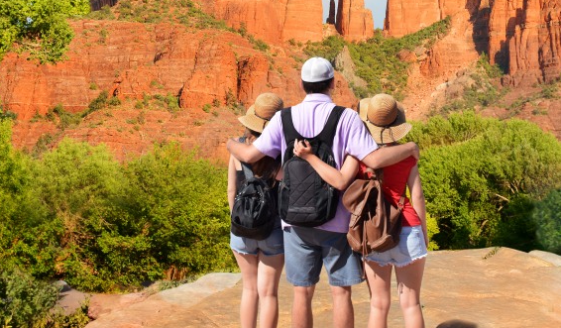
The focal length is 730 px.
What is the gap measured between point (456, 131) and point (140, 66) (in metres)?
45.8

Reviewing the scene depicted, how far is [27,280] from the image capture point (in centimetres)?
1167

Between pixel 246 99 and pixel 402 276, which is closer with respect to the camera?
pixel 402 276

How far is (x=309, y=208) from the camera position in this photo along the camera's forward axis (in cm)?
597

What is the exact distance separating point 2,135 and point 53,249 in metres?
3.55

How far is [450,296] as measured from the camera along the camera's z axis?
10799 millimetres

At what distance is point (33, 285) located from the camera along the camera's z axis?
1181 centimetres

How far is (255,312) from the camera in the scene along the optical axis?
7075mm

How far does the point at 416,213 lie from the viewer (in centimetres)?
620

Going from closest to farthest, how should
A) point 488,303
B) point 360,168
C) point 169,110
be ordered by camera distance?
1. point 360,168
2. point 488,303
3. point 169,110

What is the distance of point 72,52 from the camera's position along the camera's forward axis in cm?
7673

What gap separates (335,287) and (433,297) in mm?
4844

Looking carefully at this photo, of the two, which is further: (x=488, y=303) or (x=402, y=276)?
(x=488, y=303)

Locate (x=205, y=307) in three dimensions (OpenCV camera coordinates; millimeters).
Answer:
(-960, 1872, 9789)

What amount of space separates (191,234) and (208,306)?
1084 centimetres

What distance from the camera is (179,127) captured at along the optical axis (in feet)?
226

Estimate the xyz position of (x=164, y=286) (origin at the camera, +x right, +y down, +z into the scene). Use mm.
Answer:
(-2279, 2422, 14897)

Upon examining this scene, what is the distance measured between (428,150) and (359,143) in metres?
24.8

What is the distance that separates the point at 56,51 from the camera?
1562 inches

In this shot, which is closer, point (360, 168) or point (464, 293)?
point (360, 168)

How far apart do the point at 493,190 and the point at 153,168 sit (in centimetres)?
1217

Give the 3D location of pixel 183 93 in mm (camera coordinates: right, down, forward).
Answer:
(-9451, -6985, 72706)

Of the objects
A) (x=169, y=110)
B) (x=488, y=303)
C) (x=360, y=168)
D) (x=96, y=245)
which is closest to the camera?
(x=360, y=168)
